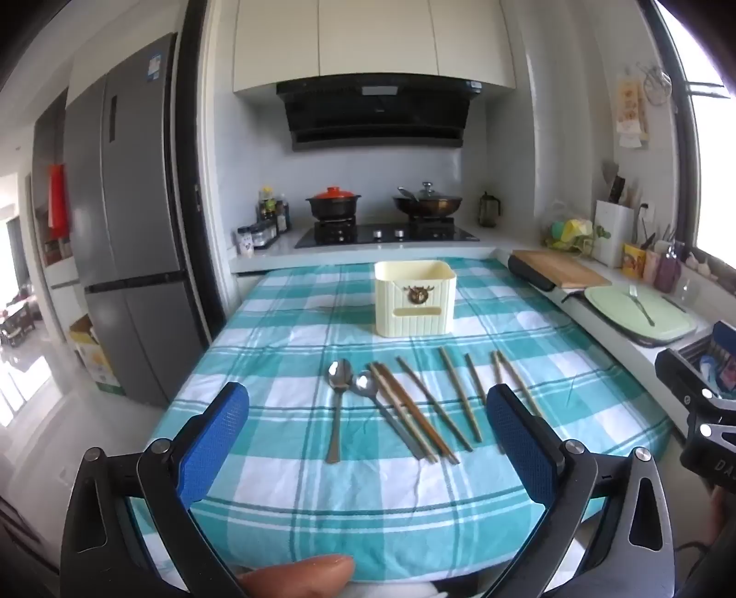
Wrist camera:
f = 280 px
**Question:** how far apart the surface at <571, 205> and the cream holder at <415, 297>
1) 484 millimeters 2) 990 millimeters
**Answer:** 2)

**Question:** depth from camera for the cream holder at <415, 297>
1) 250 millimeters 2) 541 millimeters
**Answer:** 2)

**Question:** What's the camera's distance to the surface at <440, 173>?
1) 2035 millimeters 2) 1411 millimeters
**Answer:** 2)

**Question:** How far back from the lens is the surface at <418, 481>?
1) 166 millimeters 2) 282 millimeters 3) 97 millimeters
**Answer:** 2)

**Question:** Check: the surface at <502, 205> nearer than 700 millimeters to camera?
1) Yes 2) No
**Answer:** 2)

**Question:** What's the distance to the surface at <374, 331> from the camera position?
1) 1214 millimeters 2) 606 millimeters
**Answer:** 2)

